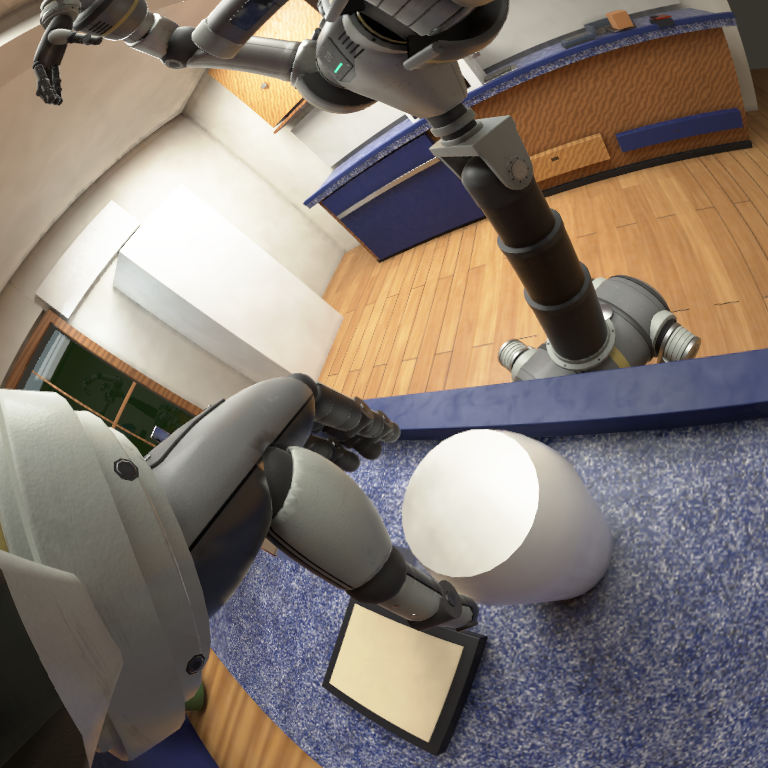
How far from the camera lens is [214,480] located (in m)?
0.058

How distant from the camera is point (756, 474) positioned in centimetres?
19.2

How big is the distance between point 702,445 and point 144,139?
4.174 m

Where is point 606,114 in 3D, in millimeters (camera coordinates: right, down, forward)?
(1384, -1676, 1405)

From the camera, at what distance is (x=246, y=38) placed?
29.0 centimetres

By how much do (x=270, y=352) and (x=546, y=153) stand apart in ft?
8.036

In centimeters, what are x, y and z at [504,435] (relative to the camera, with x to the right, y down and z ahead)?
(6.2, 2.7, 17.3)

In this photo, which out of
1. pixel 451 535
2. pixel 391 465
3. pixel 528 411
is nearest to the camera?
pixel 451 535

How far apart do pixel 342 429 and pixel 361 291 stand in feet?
10.446

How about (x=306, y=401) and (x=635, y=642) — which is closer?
(x=306, y=401)

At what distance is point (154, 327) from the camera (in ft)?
8.052

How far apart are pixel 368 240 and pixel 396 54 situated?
2.853 meters

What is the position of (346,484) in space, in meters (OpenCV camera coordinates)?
(-0.009, 0.024, 0.080)

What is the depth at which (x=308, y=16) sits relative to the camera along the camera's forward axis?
1.495 metres

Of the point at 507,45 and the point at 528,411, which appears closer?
the point at 528,411

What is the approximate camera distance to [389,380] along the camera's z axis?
2.233m

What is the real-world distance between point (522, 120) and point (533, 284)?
75.46 inches

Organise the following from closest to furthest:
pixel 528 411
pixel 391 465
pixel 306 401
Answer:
pixel 306 401 → pixel 528 411 → pixel 391 465

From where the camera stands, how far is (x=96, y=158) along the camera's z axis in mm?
1712

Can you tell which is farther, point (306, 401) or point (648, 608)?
point (648, 608)

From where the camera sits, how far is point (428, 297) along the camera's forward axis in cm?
242.5

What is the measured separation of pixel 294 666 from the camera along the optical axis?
1.395 ft

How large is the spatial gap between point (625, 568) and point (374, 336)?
245.6 centimetres
